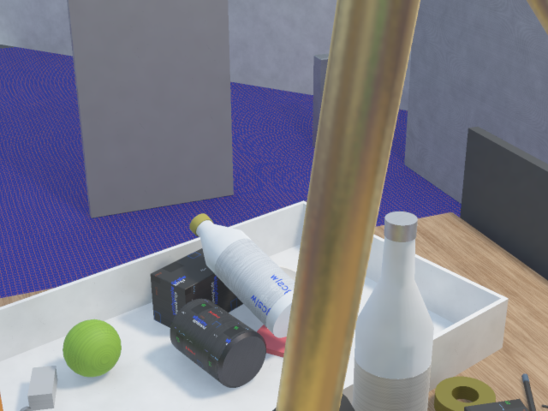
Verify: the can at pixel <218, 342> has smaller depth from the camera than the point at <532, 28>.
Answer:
Yes.
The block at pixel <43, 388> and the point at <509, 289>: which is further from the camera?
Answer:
The point at <509, 289>.
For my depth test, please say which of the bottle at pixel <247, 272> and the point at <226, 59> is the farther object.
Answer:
The point at <226, 59>.
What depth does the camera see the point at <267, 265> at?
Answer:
1.08 m.
